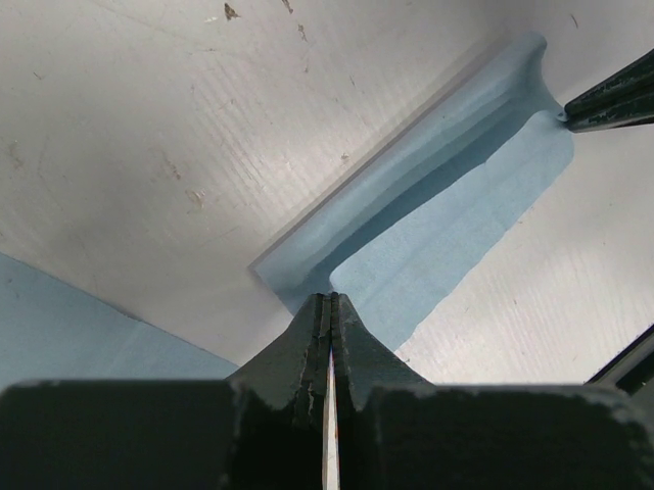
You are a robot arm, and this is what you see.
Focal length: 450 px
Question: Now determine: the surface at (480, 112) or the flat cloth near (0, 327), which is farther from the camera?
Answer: surface at (480, 112)

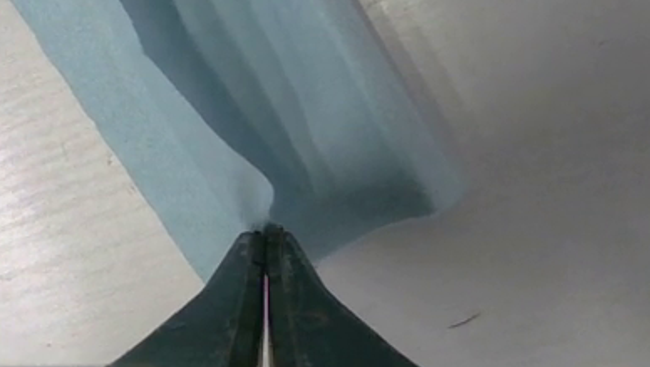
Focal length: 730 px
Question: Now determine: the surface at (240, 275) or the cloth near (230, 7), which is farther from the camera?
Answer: cloth near (230, 7)

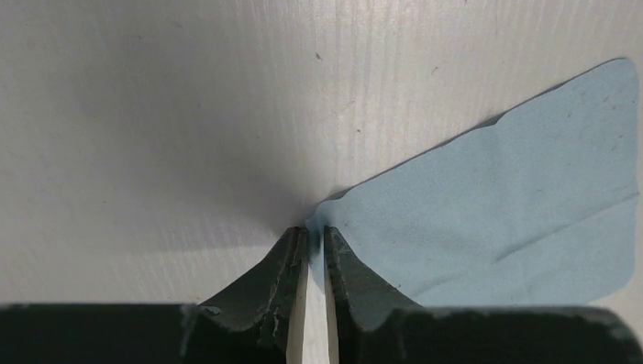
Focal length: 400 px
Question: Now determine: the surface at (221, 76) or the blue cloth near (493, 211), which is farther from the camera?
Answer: blue cloth near (493, 211)

